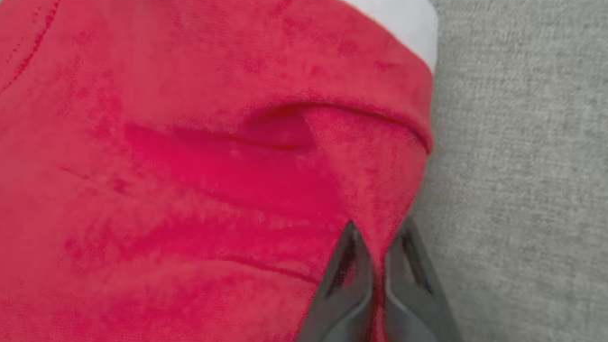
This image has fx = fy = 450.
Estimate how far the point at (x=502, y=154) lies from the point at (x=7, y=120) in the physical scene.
7.2 inches
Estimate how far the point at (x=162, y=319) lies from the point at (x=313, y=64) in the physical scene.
3.0 inches
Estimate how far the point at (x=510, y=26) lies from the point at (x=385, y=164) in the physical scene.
2.3 inches
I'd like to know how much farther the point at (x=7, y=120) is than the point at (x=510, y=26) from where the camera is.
2.8 inches
